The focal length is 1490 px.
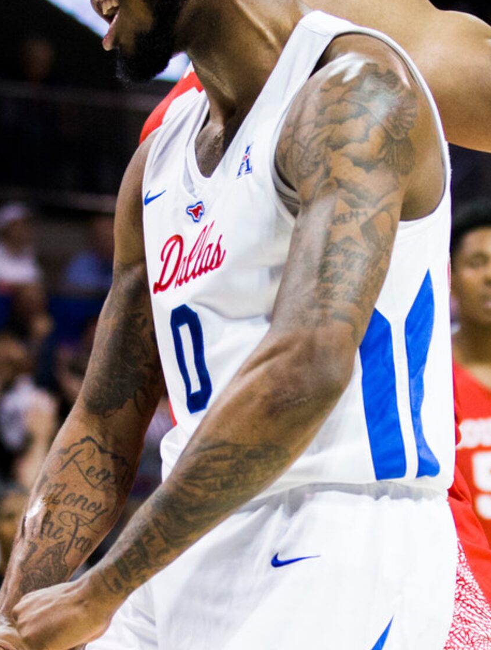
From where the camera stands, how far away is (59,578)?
91.1 inches

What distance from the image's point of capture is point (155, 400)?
2478mm

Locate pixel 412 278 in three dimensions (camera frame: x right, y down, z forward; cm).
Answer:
(23, -6, 206)

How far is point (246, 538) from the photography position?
2.03 metres

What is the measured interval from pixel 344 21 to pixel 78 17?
1072 centimetres

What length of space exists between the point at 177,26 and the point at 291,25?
6.5 inches

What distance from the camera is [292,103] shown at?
202cm

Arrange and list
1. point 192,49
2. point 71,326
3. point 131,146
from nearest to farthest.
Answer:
point 192,49, point 71,326, point 131,146

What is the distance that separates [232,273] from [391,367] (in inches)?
10.0

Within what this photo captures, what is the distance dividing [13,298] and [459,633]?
6462 mm

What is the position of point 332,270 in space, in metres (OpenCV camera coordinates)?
(0.11, -0.07, 1.84)

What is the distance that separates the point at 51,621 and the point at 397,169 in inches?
29.0

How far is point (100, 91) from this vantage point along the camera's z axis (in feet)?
41.0

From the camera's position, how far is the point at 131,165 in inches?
96.3

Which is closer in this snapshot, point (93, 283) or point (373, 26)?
point (373, 26)

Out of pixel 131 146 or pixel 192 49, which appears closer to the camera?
pixel 192 49

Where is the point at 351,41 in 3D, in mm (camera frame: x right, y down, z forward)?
(145, -387, 2035)

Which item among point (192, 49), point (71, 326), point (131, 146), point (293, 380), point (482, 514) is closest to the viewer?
point (293, 380)

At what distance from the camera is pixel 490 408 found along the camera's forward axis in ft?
14.7

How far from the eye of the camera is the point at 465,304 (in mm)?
4669

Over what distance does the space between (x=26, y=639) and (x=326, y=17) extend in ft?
3.11

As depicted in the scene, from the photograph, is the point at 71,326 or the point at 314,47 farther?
the point at 71,326

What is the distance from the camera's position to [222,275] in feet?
6.74
